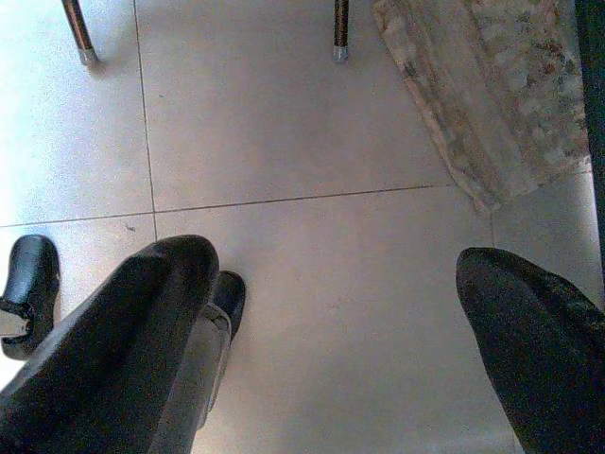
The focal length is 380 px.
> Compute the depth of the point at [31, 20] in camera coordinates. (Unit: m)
0.590 metres.
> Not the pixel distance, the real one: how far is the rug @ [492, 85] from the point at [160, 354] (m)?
0.742 metres.
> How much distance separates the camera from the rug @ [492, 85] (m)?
0.665 metres.
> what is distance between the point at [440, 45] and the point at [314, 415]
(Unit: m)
0.664 metres.
